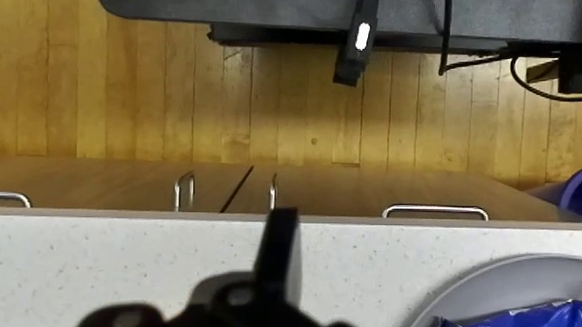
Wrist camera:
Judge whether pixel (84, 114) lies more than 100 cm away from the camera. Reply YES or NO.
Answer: YES.
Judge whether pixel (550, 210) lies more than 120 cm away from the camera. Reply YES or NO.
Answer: NO.
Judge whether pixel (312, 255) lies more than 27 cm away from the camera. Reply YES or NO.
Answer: YES.
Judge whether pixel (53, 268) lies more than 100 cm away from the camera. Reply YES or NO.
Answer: NO.
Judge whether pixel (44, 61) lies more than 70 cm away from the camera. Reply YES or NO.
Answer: YES.
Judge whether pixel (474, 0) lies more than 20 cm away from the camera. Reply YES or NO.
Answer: YES.
